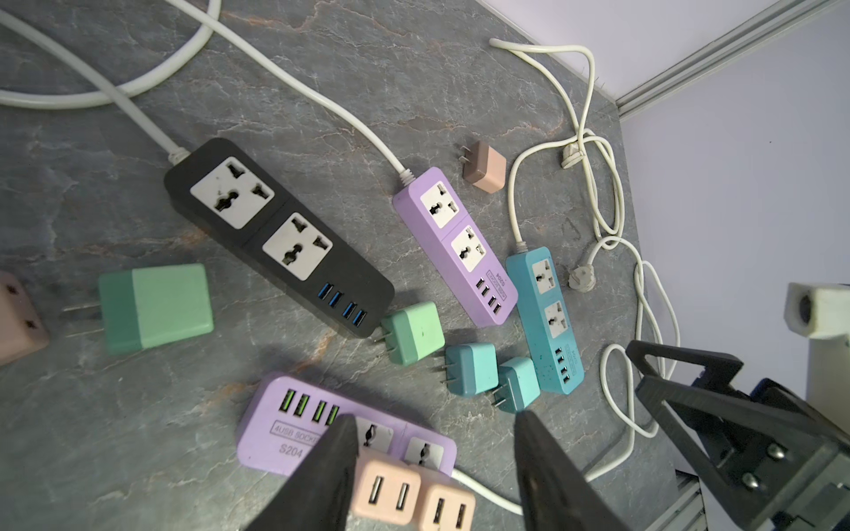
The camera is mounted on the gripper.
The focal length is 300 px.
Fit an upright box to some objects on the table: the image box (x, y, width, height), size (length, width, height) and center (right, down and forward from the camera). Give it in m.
teal charger: [445, 343, 53, 54]; [0.047, 0.042, 0.028]; [0.043, 0.092, 0.294] m
purple power strip: [393, 168, 125, 160]; [0.154, 0.053, 0.032]; [0.030, -0.012, 0.304] m

